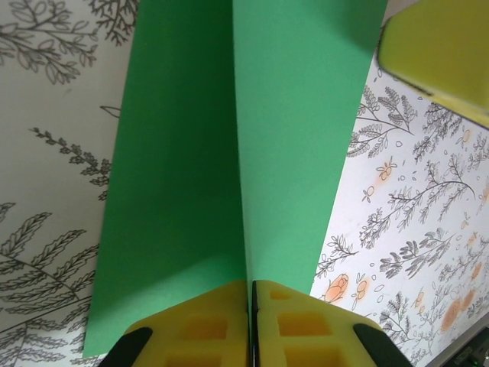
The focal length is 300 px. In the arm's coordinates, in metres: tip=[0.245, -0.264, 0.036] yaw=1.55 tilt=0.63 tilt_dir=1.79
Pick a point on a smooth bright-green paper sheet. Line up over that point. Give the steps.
Smooth bright-green paper sheet: at (172, 242)
Going straight down, the gripper lands at: (218, 262)
Offset right in the picture ≈ -0.016 m
Offset up in the picture ≈ 0.014 m
Picture right, in the arm's axes = (cos(yaw), sin(yaw)) = (cos(1.55), sin(1.55)) = (0.021, 1.000)
Picture up, in the arm's axes = (-sin(yaw), cos(yaw)) = (-1.000, 0.021)
Move = offset right × picture right + offset up × picture up = -0.016 × (0.021, 1.000) + 0.014 × (-1.000, 0.021) = (-0.014, -0.016) m
Target = tip + move = (0.245, -0.264) + (-0.014, -0.016) = (0.231, -0.280) m
Length of the move = √((-0.014)² + (-0.016)²) = 0.021 m
Lined up before moving (within 0.02 m)? 0.021 ≥ 0.02, so no
